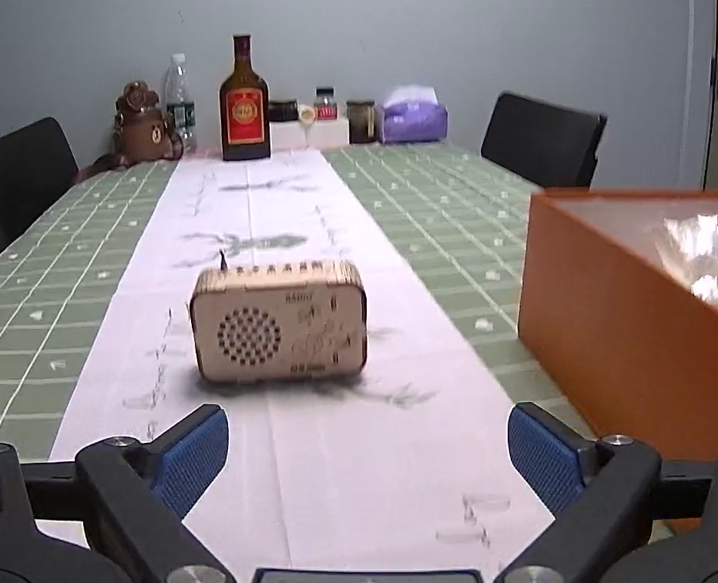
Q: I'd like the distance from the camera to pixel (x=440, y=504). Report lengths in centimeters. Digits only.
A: 28.2
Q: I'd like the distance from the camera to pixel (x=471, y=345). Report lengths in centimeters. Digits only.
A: 43.5
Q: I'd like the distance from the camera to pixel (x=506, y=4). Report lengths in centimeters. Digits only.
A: 125.1
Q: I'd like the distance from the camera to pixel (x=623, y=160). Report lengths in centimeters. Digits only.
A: 148.6
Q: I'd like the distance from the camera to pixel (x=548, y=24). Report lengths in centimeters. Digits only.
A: 128.9
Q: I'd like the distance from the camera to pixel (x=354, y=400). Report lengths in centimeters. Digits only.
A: 37.2
